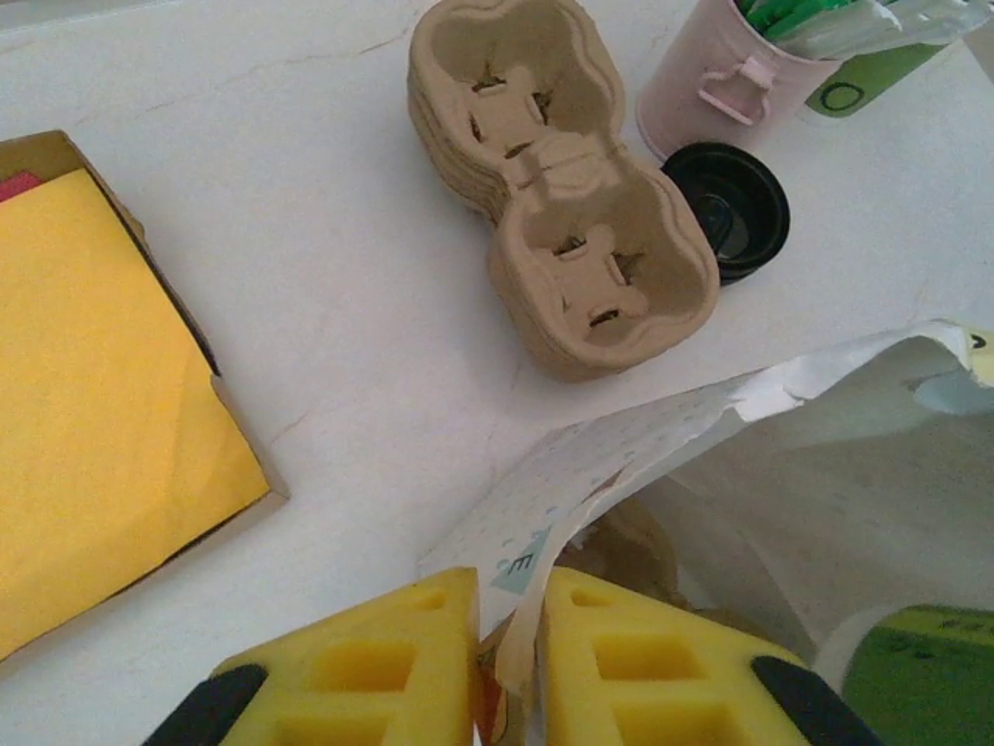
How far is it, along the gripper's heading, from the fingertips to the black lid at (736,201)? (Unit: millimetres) 342 mm.
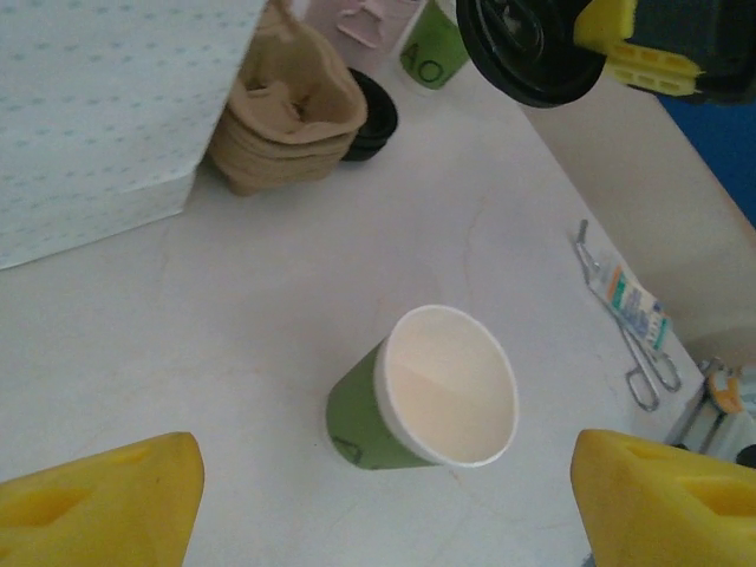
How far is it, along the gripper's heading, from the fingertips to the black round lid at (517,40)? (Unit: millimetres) 197 mm.
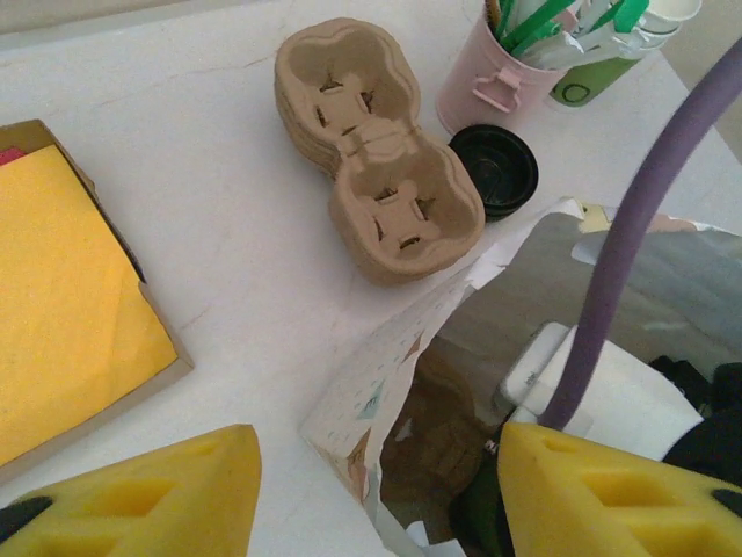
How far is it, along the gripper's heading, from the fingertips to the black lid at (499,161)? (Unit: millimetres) 375 mm.
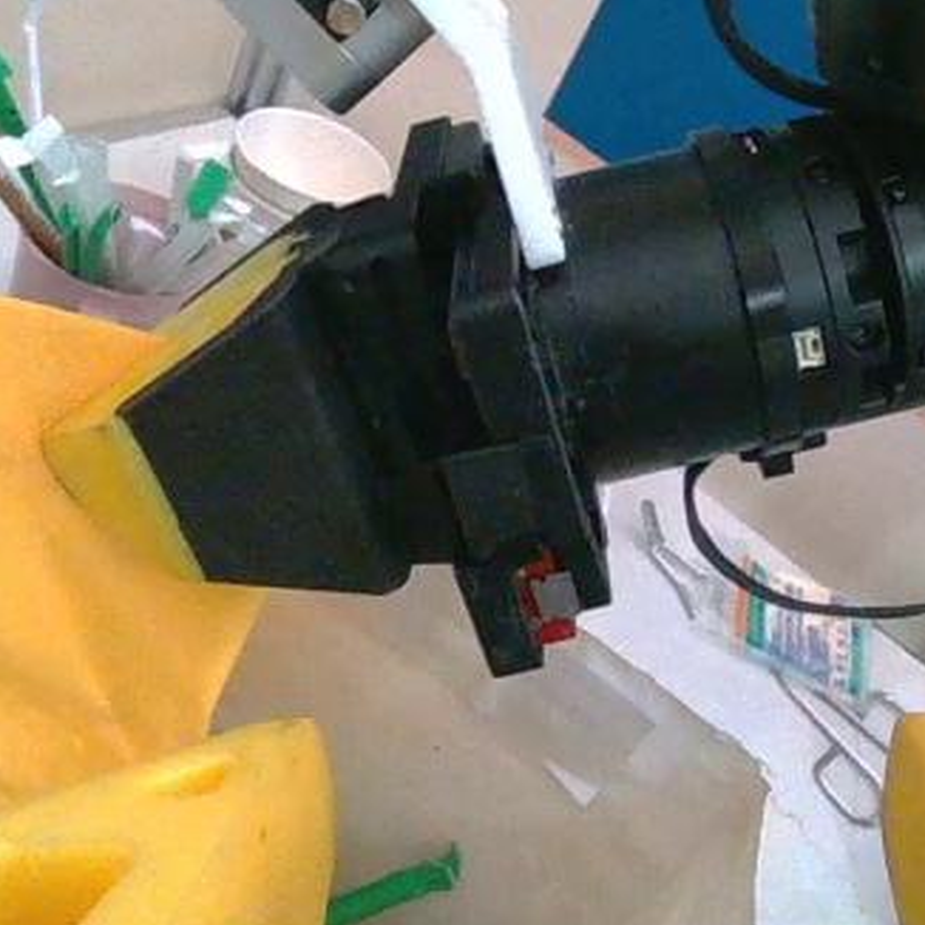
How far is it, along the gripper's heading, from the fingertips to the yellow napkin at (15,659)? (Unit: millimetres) 98 mm.
